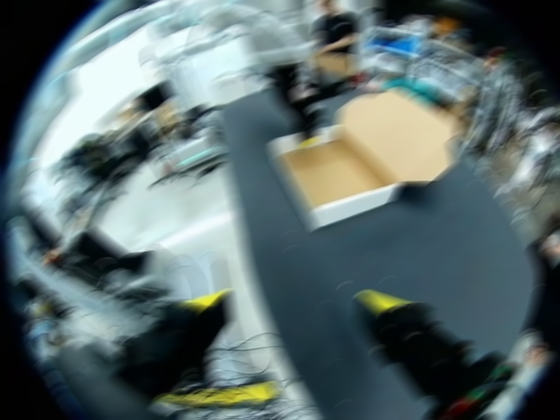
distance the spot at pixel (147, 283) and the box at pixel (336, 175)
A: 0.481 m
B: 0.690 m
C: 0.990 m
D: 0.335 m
C

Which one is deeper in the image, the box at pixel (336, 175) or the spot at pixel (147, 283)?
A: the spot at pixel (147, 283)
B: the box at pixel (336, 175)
A

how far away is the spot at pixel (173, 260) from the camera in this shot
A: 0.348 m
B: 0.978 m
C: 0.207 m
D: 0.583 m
B

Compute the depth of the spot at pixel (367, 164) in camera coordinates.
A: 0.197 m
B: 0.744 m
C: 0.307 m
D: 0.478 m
C

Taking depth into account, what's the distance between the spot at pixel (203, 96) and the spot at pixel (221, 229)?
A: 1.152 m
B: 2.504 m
B

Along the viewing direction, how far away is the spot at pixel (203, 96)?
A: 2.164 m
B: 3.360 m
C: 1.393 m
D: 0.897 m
A

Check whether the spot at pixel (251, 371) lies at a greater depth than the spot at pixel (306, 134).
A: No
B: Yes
B

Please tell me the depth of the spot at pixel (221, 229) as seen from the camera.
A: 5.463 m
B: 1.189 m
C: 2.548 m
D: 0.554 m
B

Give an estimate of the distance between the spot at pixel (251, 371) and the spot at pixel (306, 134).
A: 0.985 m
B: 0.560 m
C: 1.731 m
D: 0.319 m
A

